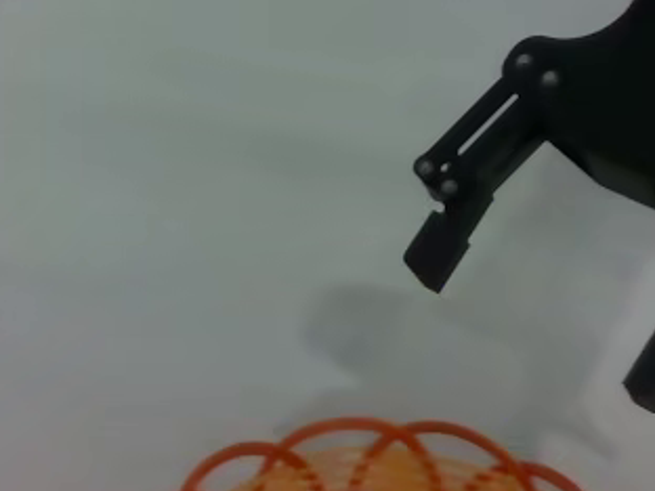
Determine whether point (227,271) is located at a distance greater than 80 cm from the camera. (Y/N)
N

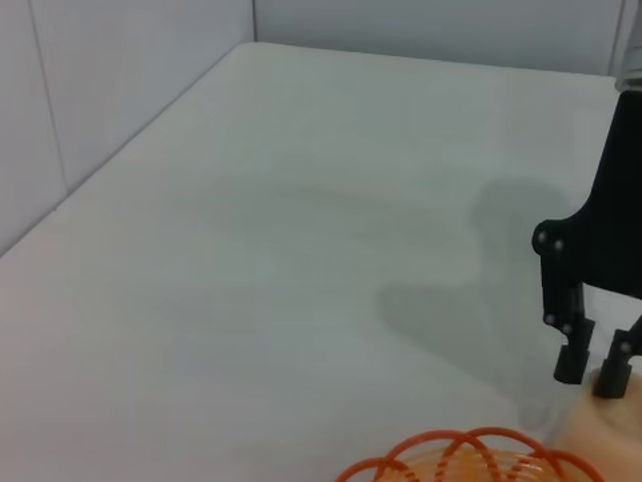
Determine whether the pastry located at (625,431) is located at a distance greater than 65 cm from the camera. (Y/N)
N

